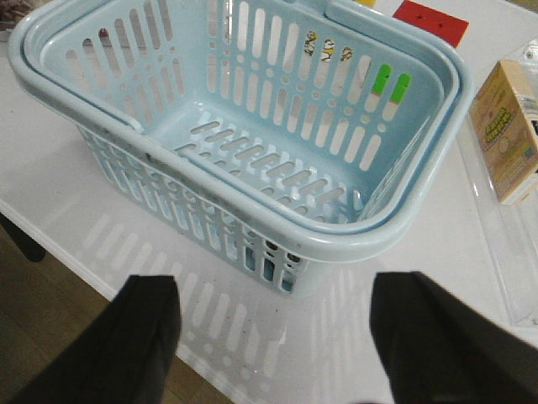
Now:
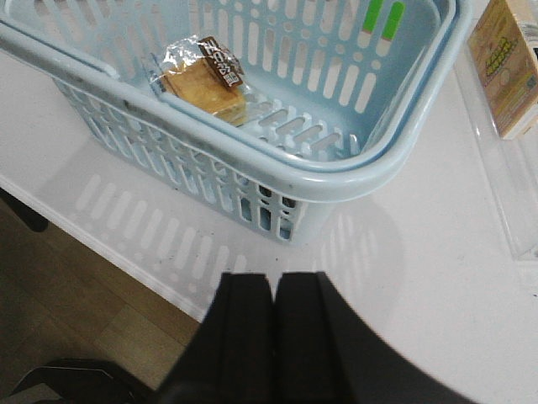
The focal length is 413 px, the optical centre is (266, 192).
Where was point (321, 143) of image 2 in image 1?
[326, 197]
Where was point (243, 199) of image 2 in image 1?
[247, 248]
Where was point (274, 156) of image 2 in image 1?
[285, 215]
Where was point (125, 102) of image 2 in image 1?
[147, 154]
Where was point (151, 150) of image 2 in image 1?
[163, 196]
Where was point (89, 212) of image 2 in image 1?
[95, 251]
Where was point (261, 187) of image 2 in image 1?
[268, 242]
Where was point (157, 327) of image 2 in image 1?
hidden
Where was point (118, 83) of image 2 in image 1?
[143, 137]
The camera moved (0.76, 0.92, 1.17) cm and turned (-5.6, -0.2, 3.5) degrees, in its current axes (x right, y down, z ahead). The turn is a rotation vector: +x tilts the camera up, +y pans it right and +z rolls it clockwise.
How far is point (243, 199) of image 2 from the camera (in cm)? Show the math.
In image 1: (247, 248)
Lens distortion: small
With the camera's turn undone = (247, 248) rotated by (5.6, 0.2, -3.5) degrees = (251, 208)
Parallax in y = 208 - 199 = 9 px, too small to triangulate
Estimated depth: about 37.7 cm
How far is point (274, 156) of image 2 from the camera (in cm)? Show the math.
In image 1: (285, 215)
Lens distortion: small
With the camera's turn undone = (285, 215) rotated by (5.6, 0.2, -3.5) degrees = (287, 173)
Parallax in y = 173 - 156 = 17 px
Pixels from centre = 173 - 192 = -19 px
Depth = (focal length * move down - pixels from centre * move ahead) / parallax = (413 * 0.92 - (-19) * 1.17) / 17 = (379.96 - (-22.23)) / 17 = 402.19 / 17 = 23.7 cm
